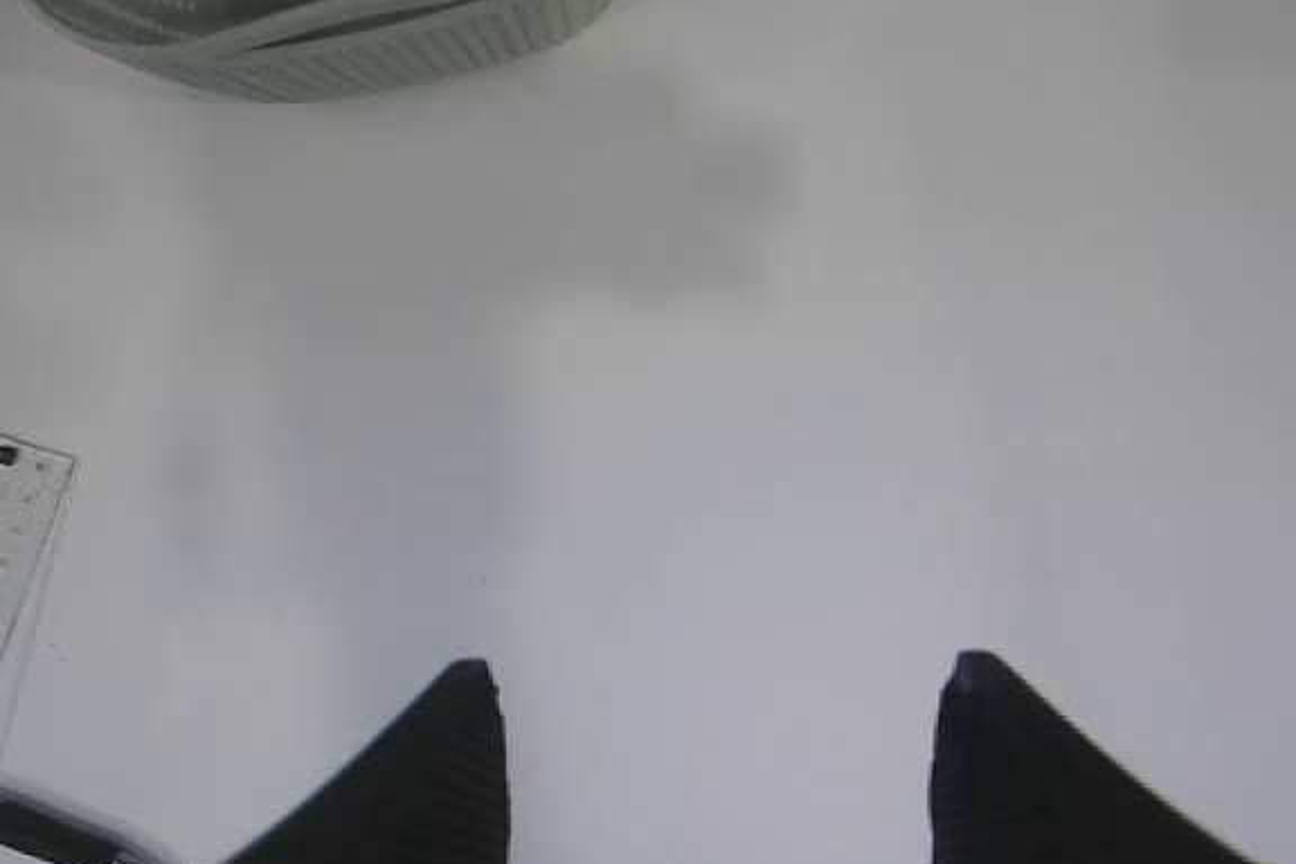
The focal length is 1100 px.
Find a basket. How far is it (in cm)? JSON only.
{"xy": [338, 14], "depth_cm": 23.3}
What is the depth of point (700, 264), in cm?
33.4
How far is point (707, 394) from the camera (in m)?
0.335
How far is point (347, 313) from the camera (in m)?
0.334
